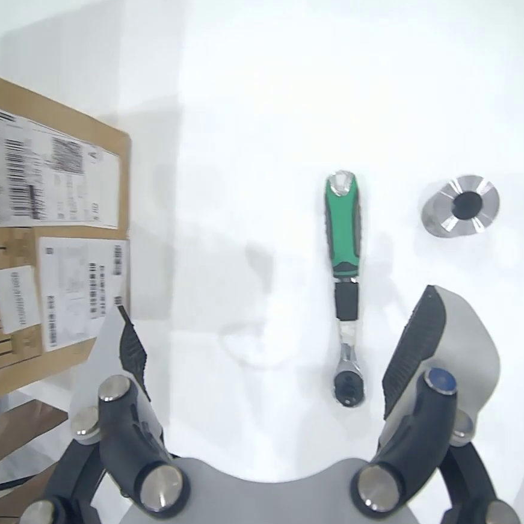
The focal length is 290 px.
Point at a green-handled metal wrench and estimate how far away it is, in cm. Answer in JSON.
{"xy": [342, 192], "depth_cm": 22.8}
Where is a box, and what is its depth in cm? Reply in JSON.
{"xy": [12, 185], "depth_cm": 20.7}
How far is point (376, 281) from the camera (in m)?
0.249
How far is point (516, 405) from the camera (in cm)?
22.8
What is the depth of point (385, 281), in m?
0.247
